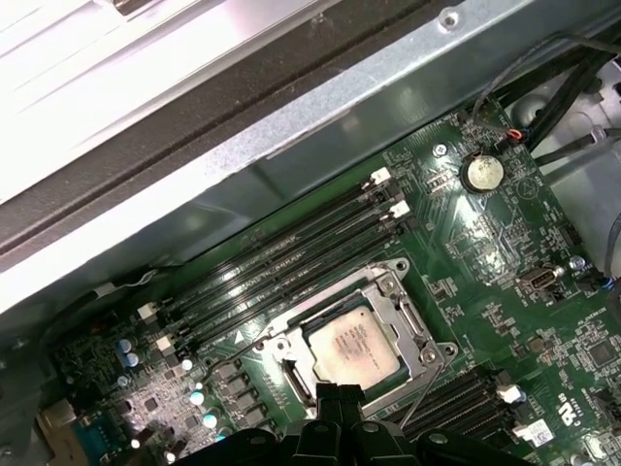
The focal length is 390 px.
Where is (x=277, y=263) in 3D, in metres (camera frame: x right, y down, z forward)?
(-0.019, 0.015, 0.222)

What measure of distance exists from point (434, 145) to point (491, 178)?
0.037m

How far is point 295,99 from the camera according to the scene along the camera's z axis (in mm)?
75

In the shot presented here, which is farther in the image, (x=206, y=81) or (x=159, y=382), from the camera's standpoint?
(x=159, y=382)

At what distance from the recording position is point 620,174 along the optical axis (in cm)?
22.9

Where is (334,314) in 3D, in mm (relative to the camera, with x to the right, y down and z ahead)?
(13, 43, 218)

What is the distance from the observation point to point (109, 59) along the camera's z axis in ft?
0.824

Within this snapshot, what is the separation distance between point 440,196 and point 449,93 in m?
0.060

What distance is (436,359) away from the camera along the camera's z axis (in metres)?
0.214

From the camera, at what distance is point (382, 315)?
8.41 inches

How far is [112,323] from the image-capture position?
0.228 meters

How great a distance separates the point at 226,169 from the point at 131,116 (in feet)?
0.702

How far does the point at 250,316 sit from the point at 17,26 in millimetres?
240

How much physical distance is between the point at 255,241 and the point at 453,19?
16.6cm

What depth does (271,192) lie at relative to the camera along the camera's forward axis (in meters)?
0.174

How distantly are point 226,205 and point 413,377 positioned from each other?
14.2 centimetres

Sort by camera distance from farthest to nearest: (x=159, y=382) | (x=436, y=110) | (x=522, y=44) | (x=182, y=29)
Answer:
(x=182, y=29), (x=159, y=382), (x=436, y=110), (x=522, y=44)

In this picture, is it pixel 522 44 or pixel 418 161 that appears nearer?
pixel 522 44

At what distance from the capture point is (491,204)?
0.219m

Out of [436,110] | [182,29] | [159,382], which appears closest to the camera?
[436,110]

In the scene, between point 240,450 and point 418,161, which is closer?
point 240,450

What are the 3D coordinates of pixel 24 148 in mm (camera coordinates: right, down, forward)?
(-190, -60, 252)

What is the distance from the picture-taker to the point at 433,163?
0.723ft
